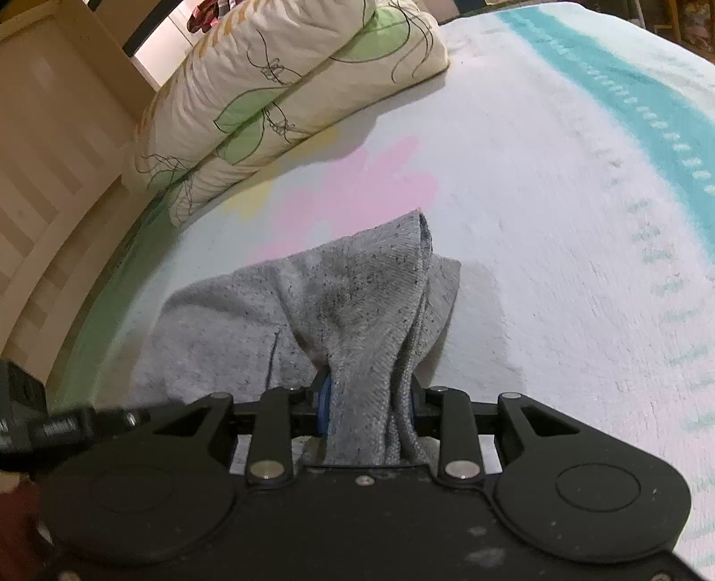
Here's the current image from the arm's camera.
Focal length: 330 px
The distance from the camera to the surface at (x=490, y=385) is 17.3 cm.
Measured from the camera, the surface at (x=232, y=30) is 34.6 cm away.
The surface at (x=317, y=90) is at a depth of 40.8 cm.
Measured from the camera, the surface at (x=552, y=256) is 19.3 cm away.
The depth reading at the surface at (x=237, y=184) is 56.7 cm.
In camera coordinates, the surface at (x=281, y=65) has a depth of 37.3 cm.
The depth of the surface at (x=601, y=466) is 4.9 cm.
